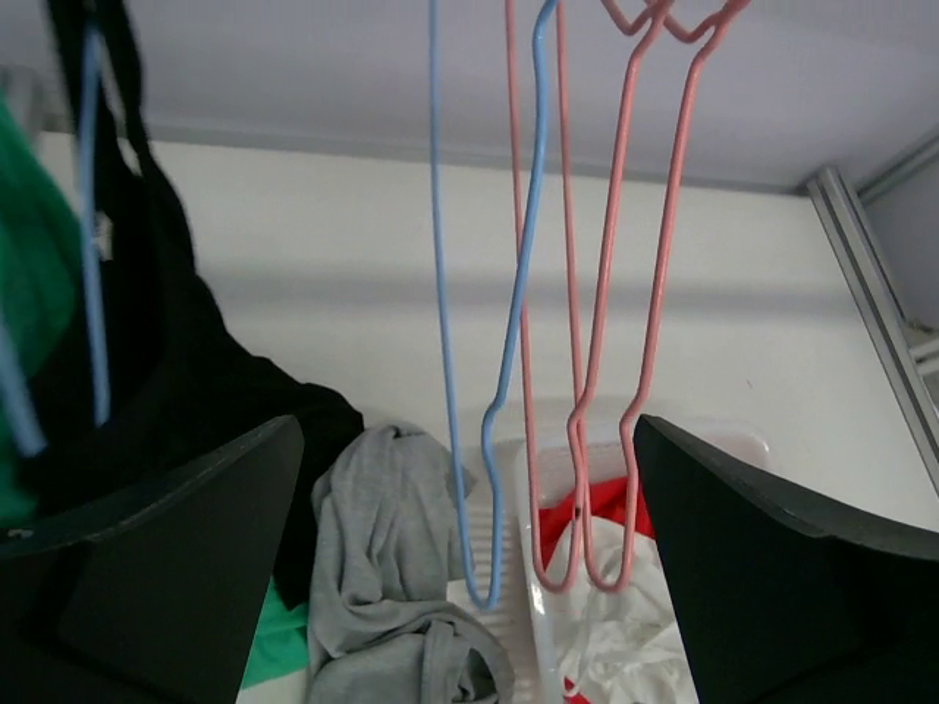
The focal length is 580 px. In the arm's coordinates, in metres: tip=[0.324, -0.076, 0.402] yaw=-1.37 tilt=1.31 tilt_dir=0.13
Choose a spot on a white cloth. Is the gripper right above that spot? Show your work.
White cloth: pixel (618, 641)
Where the gripper would land: (362, 547)
Error right in the picture ~ 0.195 m
Error up in the picture ~ -0.064 m
Picture right, in the arm's axes = (cos(yaw), sin(yaw)) = (cos(-1.37), sin(-1.37)) = (0.199, -0.980)
Picture up, in the arm's axes = (-sin(yaw), cos(yaw)) = (0.980, 0.199)
Move = error right * picture right + error up * picture up = 0.195 * (0.199, -0.980) + (-0.064) * (0.980, 0.199) = (-0.024, -0.204) m
Target = tip + move = (0.324, -0.076) + (-0.024, -0.204) = (0.300, -0.280) m
Distance to move = sqrt((-0.024)**2 + (-0.204)**2) = 0.205 m
Lined up (within 0.02 m)? 0.205 >= 0.02, so no
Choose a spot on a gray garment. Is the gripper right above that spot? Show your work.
Gray garment: pixel (389, 641)
Where the gripper would land: (362, 547)
Error right in the picture ~ 0.029 m
Error up in the picture ~ -0.065 m
Picture right, in the arm's axes = (cos(yaw), sin(yaw)) = (cos(-1.37), sin(-1.37)) = (0.199, -0.980)
Picture up, in the arm's axes = (-sin(yaw), cos(yaw)) = (0.980, 0.199)
Move = error right * picture right + error up * picture up = 0.029 * (0.199, -0.980) + (-0.065) * (0.980, 0.199) = (-0.058, -0.041) m
Target = tip + move = (0.324, -0.076) + (-0.058, -0.041) = (0.266, -0.117) m
Distance to move = sqrt((-0.058)**2 + (-0.041)**2) = 0.071 m
Lined up (within 0.02 m)? 0.071 >= 0.02, so no
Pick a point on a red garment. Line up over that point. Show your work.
Red garment: pixel (608, 495)
Where the gripper would land: (362, 547)
Error right in the picture ~ 0.226 m
Error up in the picture ~ 0.058 m
Picture right, in the arm's axes = (cos(yaw), sin(yaw)) = (cos(-1.37), sin(-1.37)) = (0.199, -0.980)
Picture up, in the arm's axes = (-sin(yaw), cos(yaw)) = (0.980, 0.199)
Move = error right * picture right + error up * picture up = 0.226 * (0.199, -0.980) + 0.058 * (0.980, 0.199) = (0.102, -0.210) m
Target = tip + move = (0.324, -0.076) + (0.102, -0.210) = (0.426, -0.286) m
Distance to move = sqrt(0.102**2 + (-0.210)**2) = 0.233 m
Lined up before moving (within 0.02 m)? 0.233 >= 0.02, so no
